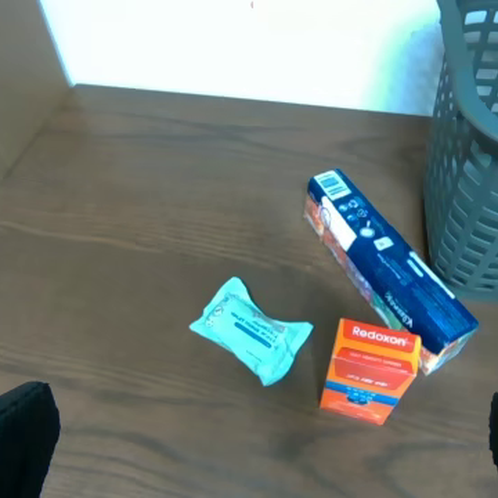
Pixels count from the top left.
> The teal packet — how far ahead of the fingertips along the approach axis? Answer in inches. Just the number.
12.7
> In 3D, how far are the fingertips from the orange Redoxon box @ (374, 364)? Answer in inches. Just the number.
11.4
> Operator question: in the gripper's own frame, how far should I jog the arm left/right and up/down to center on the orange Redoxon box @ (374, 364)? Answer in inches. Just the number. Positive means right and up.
[3.3, -6.8]
